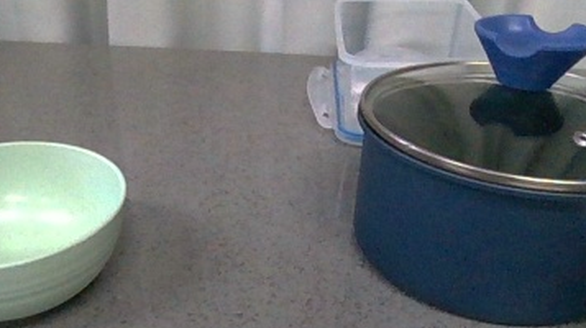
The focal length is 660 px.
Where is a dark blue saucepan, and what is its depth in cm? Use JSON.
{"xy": [508, 199], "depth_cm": 30.7}
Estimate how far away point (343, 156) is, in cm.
52.9
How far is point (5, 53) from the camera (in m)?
0.765
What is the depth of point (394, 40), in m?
0.728
